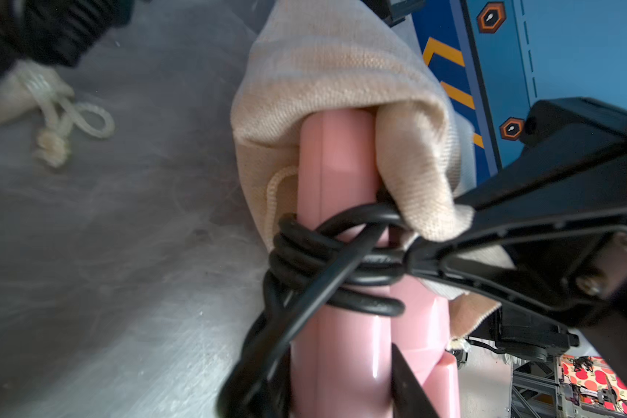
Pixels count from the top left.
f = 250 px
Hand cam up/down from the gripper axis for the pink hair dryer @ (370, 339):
Up
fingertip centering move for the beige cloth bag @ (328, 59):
Left: 0.4 centimetres, then up: 9.4 centimetres
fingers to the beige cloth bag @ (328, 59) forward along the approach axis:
2.4 centimetres
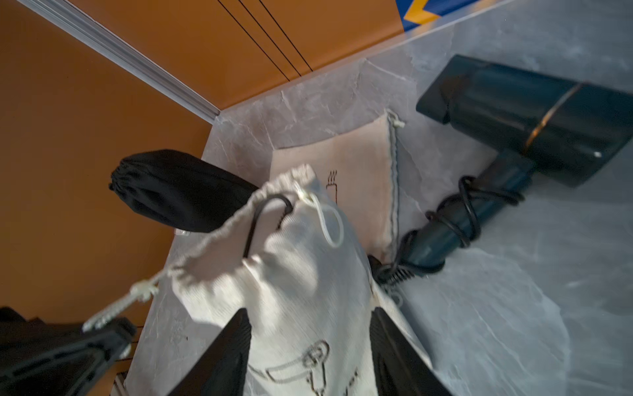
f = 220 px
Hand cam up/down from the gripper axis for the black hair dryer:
Up
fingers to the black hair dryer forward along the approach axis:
10.7 centimetres
